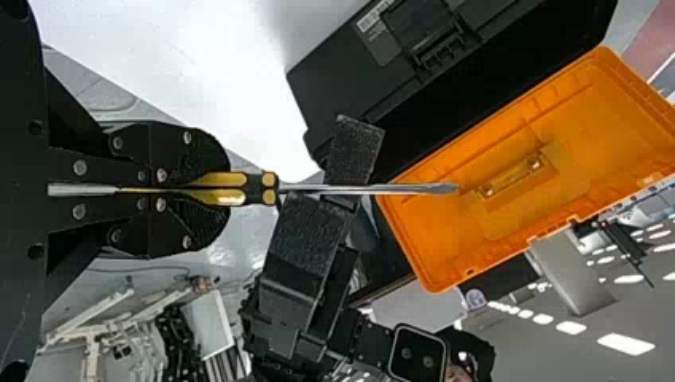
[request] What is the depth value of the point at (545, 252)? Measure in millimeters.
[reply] approx. 8027mm
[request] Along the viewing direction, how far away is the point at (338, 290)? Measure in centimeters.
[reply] approx. 23.7cm
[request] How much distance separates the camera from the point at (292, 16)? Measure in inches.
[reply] approx. 15.3in
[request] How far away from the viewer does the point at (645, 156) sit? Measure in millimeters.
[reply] approx. 399mm
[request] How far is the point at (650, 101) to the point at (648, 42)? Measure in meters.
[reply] approx. 3.491m
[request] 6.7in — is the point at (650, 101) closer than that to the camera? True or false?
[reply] false
